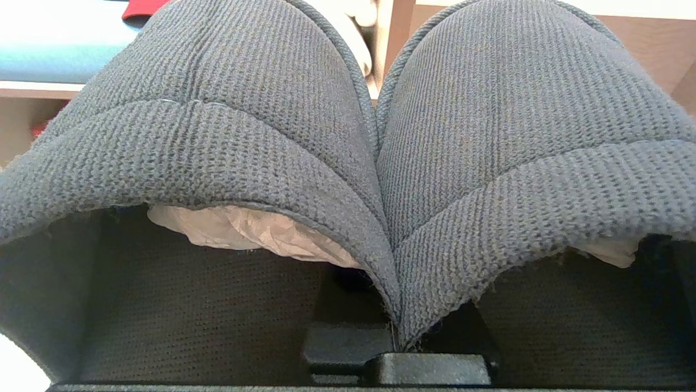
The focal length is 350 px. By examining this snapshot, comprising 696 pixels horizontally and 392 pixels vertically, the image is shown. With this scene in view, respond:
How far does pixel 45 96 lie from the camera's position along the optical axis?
649mm

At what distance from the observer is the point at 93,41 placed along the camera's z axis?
2.001ft

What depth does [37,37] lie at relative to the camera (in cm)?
61.0

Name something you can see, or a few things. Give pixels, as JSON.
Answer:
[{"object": "slippers", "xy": [228, 114]}]

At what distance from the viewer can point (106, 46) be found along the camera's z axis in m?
0.609
